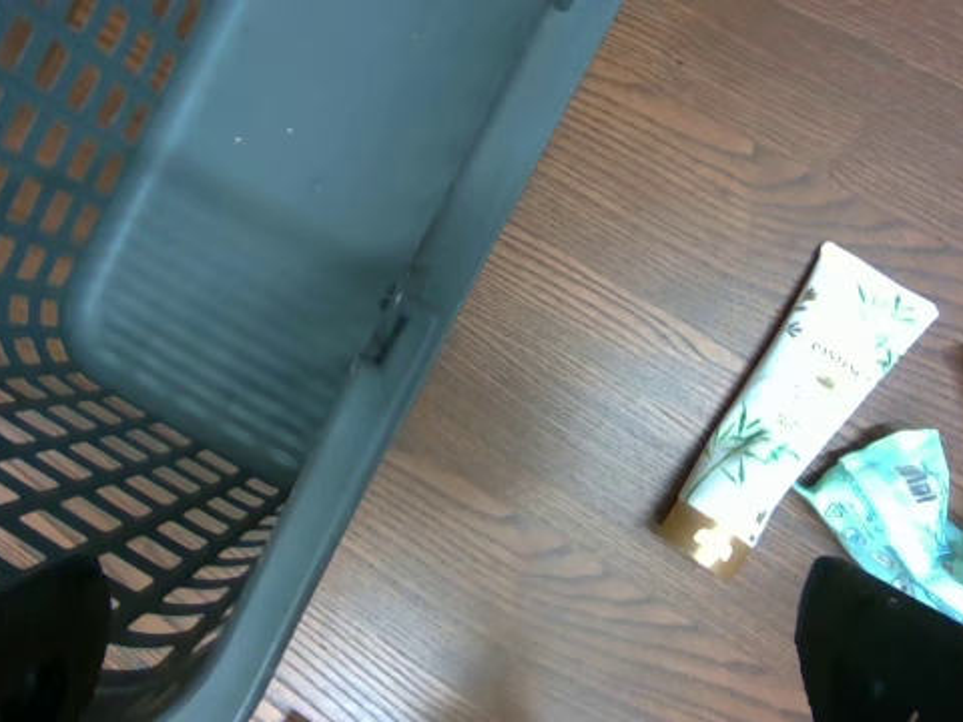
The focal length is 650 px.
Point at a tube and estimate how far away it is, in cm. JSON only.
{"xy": [857, 319], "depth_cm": 39.1}
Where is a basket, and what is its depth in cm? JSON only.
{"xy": [157, 199], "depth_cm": 46.4}
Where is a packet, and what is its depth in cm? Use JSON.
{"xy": [879, 498], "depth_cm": 37.6}
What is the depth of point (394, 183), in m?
0.444
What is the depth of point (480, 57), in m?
0.439
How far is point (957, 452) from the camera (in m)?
0.398
